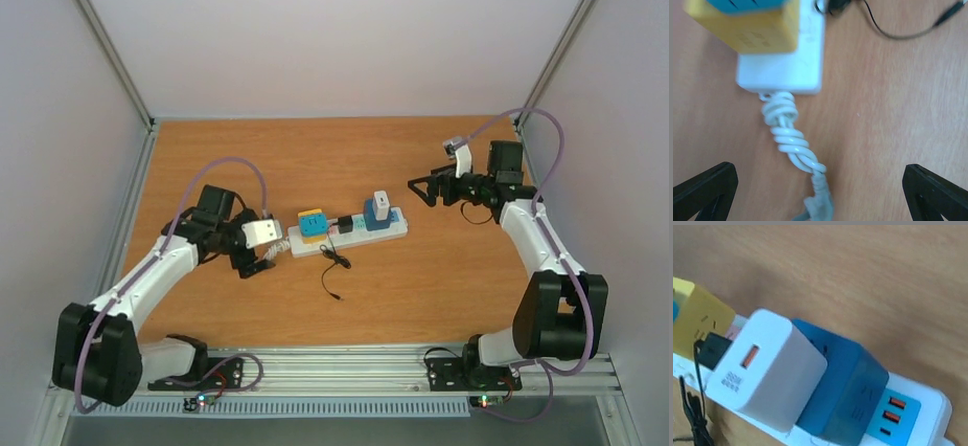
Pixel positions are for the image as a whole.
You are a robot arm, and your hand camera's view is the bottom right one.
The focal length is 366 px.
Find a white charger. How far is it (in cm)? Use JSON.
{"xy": [771, 368], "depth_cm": 17.7}
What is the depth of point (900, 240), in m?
0.357
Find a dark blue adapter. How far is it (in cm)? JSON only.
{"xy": [841, 387], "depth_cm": 20.8}
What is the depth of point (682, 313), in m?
0.302
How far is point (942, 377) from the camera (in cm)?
27.6
